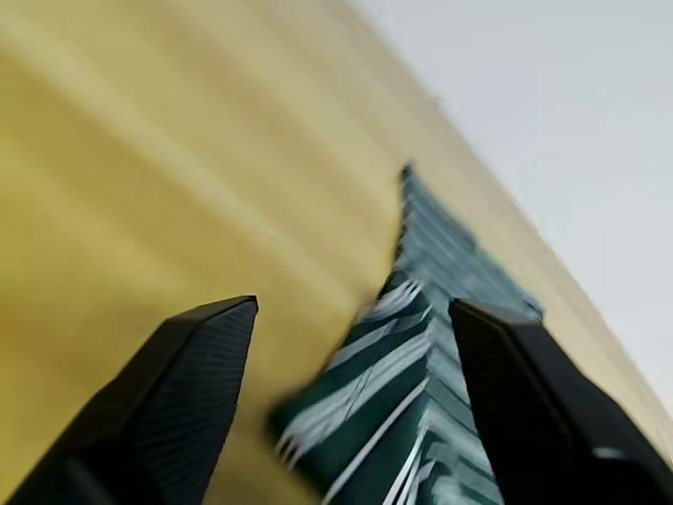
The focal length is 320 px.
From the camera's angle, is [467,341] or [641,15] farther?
[641,15]

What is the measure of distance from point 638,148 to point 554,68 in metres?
0.223

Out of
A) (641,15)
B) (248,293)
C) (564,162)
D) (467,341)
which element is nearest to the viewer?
(467,341)

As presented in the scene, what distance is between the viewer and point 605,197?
2.121 feet

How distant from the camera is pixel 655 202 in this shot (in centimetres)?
62.6

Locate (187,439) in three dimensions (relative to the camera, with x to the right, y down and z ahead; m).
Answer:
(-0.031, 0.033, 0.064)

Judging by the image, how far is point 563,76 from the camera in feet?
1.831

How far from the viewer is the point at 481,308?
8.1 centimetres

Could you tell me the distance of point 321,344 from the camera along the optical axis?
6.12 inches

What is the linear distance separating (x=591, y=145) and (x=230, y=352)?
0.773 m

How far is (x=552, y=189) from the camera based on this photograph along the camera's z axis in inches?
26.13

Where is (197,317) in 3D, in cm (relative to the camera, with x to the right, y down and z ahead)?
(-3.2, 1.0, 7.2)

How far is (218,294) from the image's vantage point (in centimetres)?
13.1

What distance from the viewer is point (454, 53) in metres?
0.574

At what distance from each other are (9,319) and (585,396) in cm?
13.5

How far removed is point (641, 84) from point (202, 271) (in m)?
0.771

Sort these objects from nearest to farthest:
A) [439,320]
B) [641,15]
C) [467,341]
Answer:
[467,341] → [439,320] → [641,15]

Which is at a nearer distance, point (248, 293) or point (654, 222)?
point (248, 293)

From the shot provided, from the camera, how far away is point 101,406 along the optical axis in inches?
2.03

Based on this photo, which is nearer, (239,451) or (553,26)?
(239,451)

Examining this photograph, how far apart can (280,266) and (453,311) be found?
9.6 cm

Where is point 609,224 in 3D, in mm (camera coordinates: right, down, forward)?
(565, -104, 671)

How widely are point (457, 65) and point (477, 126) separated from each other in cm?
11.6
